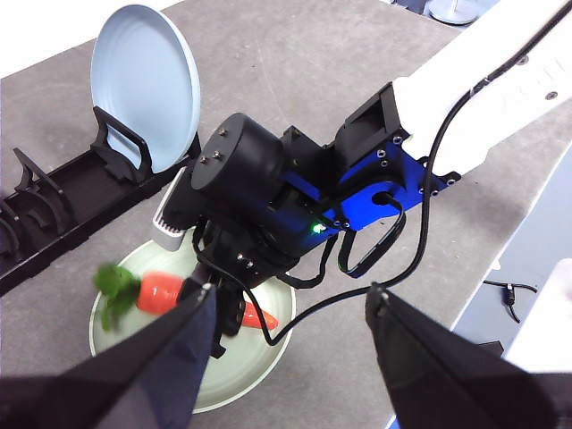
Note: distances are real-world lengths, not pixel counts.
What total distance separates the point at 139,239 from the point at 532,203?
19.77 inches

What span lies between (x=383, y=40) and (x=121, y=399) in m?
0.83

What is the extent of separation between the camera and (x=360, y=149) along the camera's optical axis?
9.87 inches

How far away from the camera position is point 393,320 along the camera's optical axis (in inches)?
4.22

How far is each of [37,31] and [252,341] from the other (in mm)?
658

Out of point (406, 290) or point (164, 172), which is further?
point (164, 172)

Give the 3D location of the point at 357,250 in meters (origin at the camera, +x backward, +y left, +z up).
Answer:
(-0.485, -0.078, -0.043)

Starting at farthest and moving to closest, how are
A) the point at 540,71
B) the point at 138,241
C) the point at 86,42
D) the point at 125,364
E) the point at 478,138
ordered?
the point at 86,42
the point at 138,241
the point at 478,138
the point at 540,71
the point at 125,364

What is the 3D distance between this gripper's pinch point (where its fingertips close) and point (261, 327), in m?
0.30

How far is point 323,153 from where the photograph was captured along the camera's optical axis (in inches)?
10.92

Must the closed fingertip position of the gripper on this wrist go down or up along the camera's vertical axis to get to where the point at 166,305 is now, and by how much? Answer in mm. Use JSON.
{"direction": "down", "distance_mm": 55}

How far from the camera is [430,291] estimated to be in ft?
1.48

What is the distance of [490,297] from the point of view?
1.33 metres

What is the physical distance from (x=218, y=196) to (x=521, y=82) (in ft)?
0.59

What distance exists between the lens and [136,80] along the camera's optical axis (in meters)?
0.52

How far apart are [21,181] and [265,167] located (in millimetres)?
401

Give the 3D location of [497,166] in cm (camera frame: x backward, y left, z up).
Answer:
(-57.7, -28.9, 6.8)

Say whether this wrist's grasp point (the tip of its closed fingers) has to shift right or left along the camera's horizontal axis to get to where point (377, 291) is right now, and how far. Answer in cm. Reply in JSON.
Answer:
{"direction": "right", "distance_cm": 2.5}

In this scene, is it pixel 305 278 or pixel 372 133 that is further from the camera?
pixel 305 278

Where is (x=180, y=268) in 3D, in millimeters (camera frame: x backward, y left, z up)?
(-456, 125, -60)

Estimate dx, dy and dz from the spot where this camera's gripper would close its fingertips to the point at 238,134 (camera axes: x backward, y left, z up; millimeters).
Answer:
(-125, 34, 79)

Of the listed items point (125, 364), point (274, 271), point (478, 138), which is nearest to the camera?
point (125, 364)

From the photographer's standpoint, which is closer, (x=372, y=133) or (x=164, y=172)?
(x=372, y=133)

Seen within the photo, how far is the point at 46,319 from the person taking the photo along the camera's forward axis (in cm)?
42.5

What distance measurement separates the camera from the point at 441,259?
47.9 centimetres

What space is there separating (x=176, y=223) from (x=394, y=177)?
161mm

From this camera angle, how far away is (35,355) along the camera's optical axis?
0.40 m
